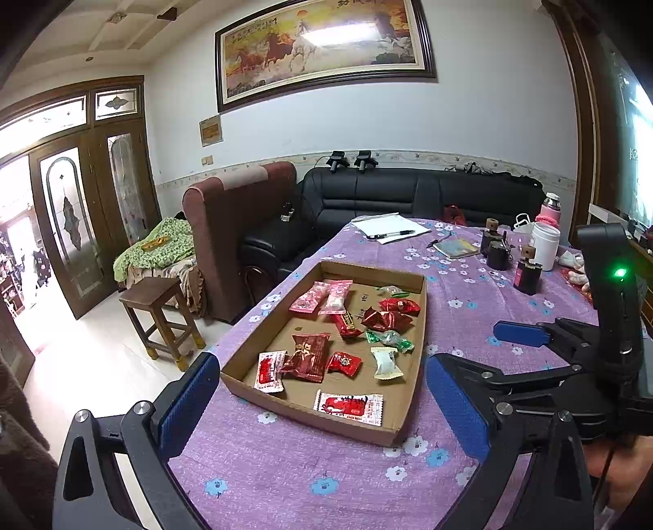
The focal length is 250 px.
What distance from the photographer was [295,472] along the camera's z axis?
0.183m

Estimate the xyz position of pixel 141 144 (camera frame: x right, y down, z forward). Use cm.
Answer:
(-228.8, -172.7, 219.5)

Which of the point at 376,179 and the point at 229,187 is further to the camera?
the point at 376,179

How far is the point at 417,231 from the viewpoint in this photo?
694mm

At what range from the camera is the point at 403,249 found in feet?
1.981

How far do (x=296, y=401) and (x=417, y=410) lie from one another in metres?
0.136

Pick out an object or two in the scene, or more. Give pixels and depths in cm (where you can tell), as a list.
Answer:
- black sofa (408, 196): 146.3 cm
- wooden stool (161, 314): 109.4 cm
- cream packet (386, 363): 27.5 cm
- white jar (545, 245)
- pen (392, 234): 68.1 cm
- booklet (457, 248): 57.9 cm

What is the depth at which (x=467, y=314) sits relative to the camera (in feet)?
1.197

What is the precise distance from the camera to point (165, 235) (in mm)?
2127

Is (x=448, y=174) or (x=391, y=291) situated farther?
(x=448, y=174)

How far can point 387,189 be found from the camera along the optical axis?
1498 millimetres

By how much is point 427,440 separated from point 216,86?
109.79 inches

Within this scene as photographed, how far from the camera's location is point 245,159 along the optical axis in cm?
204.5

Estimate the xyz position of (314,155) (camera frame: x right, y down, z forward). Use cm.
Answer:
(-6.9, -99.4, 181.8)

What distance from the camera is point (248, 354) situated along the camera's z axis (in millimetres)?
304

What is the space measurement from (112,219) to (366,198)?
2.795 meters

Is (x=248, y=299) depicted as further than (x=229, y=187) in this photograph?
Yes

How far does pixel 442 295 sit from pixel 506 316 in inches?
5.01
